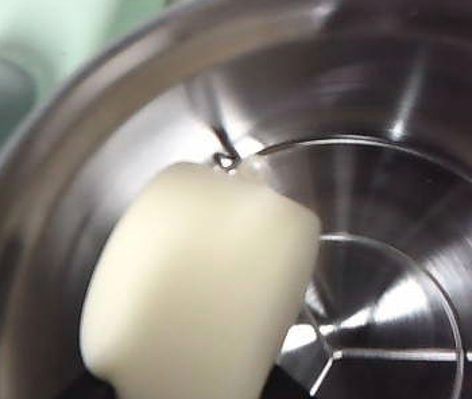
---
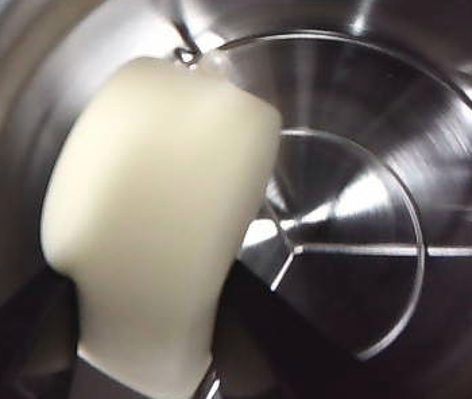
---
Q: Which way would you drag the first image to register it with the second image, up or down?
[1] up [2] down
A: [1] up
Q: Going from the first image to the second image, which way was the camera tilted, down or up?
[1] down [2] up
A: [1] down
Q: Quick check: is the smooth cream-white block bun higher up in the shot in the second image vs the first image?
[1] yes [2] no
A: [1] yes
